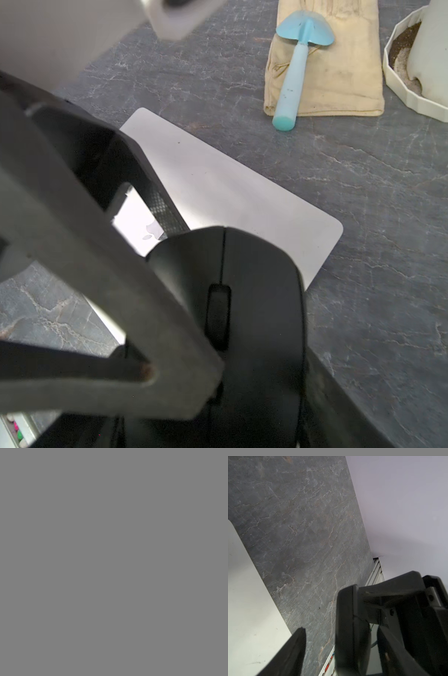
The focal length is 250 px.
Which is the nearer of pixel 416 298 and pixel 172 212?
pixel 172 212

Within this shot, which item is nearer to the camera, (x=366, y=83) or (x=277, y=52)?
(x=366, y=83)

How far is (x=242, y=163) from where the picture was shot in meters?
0.296

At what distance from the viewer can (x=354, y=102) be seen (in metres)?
0.292

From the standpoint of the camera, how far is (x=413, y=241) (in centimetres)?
23.7

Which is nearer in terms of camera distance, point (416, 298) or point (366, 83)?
point (416, 298)

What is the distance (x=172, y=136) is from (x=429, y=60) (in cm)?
28.0

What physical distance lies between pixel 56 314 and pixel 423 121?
0.439 meters

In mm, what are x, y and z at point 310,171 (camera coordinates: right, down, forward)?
(92, -53, 278)

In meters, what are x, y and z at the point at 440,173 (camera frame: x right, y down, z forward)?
(0.206, -0.045, 0.255)

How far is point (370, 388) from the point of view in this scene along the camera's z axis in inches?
8.04

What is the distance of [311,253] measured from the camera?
9.34 inches

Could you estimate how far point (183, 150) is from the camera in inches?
12.01

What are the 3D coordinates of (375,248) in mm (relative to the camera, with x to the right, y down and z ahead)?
(137, 20, 240)

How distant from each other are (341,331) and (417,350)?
0.054 meters

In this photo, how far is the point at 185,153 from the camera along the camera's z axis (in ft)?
0.992

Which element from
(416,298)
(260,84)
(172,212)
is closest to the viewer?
(172,212)

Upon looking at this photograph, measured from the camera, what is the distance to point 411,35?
31.4cm

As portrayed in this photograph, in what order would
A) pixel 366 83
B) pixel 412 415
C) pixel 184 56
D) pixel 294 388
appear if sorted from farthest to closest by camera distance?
pixel 184 56 > pixel 366 83 > pixel 412 415 > pixel 294 388

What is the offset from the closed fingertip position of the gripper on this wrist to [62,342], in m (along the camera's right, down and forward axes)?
(-0.164, 0.068, 0.159)

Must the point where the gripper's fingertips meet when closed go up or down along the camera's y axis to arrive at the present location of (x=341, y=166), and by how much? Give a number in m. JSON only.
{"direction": "up", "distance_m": 0.105}

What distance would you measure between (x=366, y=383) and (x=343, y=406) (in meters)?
0.170

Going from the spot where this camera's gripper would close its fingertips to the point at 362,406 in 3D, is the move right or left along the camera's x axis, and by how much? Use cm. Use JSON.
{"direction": "right", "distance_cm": 11.0}

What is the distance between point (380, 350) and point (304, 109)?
24.1cm

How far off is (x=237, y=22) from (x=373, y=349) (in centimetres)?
44.3

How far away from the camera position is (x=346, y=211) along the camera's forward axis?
0.257 metres

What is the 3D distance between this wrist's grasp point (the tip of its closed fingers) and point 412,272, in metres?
0.213
